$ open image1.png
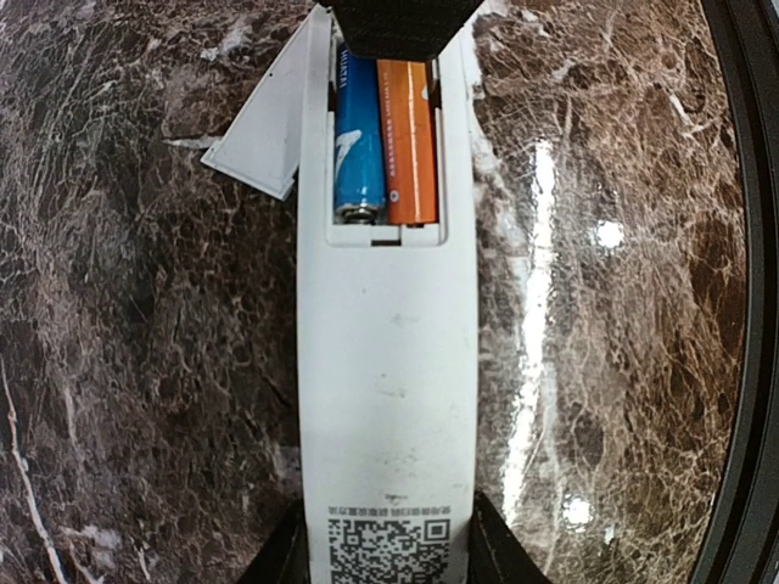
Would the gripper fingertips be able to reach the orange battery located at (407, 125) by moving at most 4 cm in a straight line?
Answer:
no
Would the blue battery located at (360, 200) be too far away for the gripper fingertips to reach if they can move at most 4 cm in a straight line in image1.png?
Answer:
yes
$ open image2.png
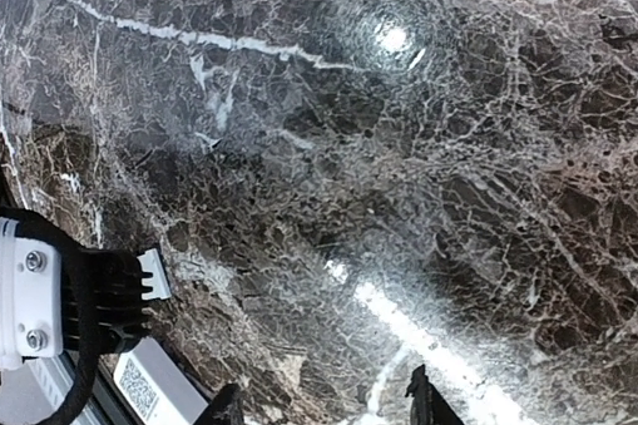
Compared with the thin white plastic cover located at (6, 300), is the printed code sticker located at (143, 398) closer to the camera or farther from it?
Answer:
farther
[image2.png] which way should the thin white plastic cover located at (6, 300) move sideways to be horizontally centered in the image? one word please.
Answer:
right
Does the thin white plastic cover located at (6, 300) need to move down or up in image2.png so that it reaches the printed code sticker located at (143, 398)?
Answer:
down
